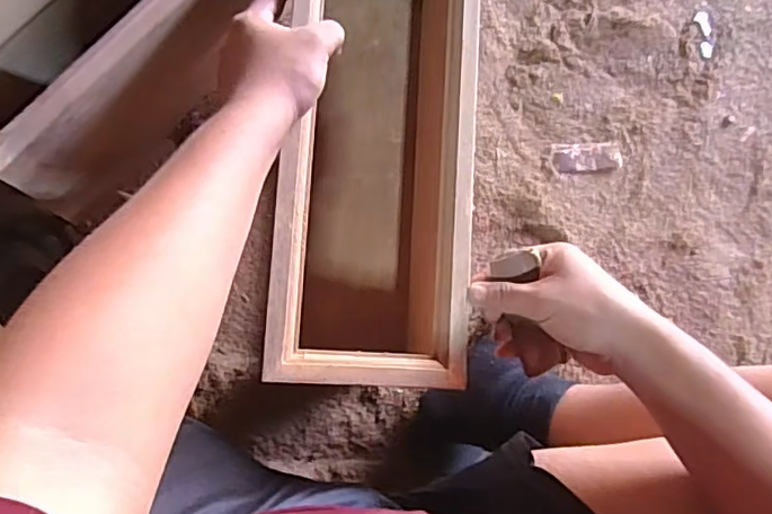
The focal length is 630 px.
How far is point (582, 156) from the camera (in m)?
0.817
